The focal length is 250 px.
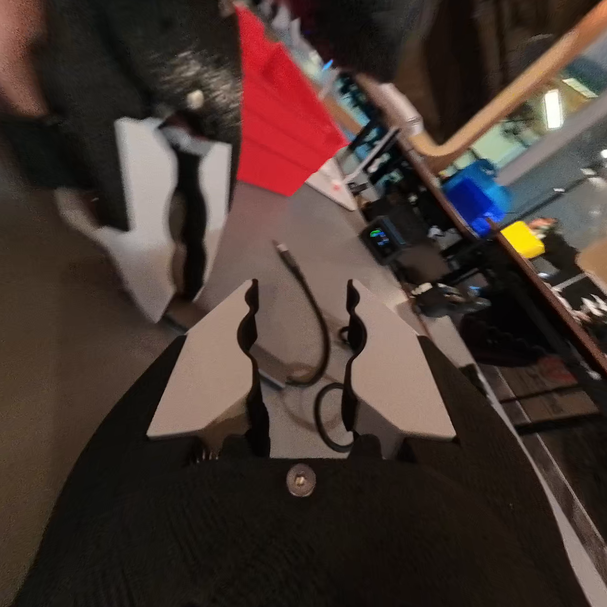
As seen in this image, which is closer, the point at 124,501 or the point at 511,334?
the point at 124,501

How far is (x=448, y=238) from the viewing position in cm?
238.1

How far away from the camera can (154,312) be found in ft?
0.469

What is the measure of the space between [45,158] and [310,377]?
0.196 meters

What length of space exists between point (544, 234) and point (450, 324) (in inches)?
76.17

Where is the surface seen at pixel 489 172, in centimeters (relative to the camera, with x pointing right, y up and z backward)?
(131.9, 93.0, -180.3)

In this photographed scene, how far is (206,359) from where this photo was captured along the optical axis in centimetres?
8.3

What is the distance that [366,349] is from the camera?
86mm

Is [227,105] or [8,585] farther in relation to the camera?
[227,105]

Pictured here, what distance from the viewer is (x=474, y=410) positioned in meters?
0.067

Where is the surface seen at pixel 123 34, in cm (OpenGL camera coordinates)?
(-5.4, 8.1, -7.6)

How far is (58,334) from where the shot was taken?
0.124 metres

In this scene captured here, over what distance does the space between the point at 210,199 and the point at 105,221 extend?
0.056 metres

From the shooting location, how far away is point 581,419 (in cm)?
134.3

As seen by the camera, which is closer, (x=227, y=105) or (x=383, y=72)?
(x=383, y=72)

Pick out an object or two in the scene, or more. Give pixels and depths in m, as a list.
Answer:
- red bin (279,115): 0.239 m
- lit screen (384,239): 0.438 m

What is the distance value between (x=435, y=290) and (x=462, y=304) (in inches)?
1.95

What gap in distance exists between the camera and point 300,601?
3.7 cm
